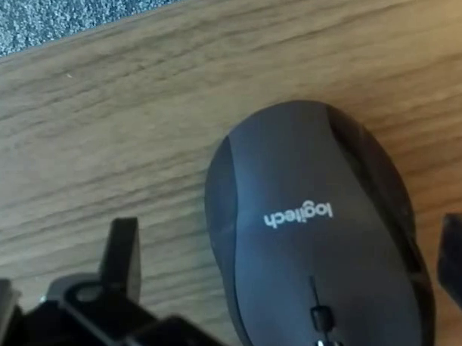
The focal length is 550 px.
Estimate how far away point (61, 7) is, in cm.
95.2
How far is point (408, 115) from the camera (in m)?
0.190
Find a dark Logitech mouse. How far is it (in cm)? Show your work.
Position in the image: (308, 204)
Edges: (217, 260), (413, 212)
Size in pixels = √((413 − 217)² + (260 − 212)²) = 202 px
Actual size ≈ 6.2 cm
Distance from the camera = focal length × actual size / size in pixels = 550 × 6.2 / 202 = 16.9 cm
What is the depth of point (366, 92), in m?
0.191
